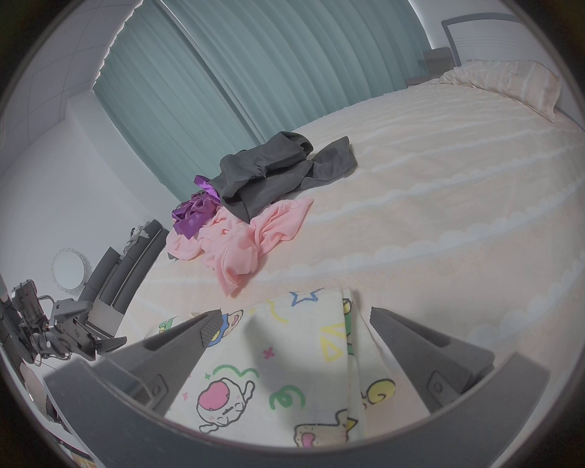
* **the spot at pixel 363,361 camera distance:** 3in
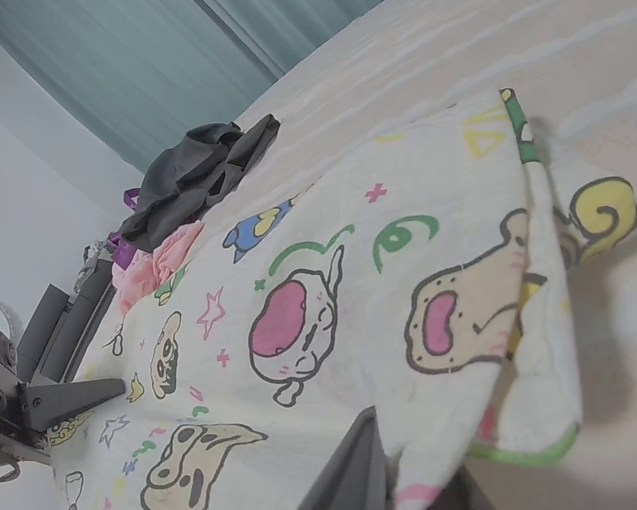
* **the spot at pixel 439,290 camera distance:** 3in
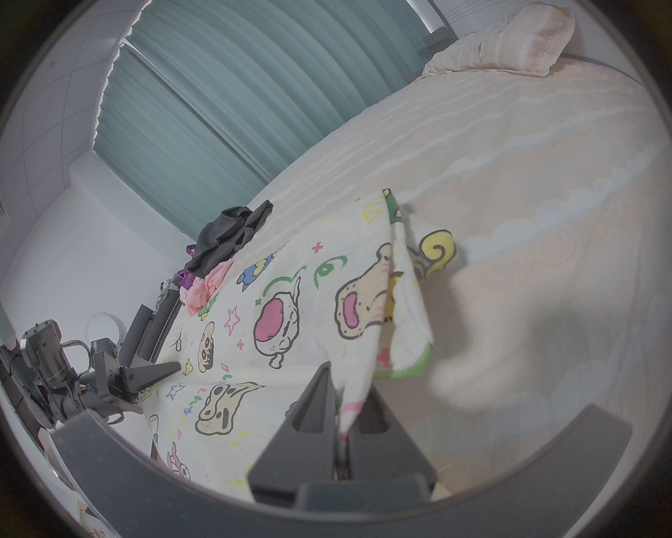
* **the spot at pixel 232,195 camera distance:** 66in
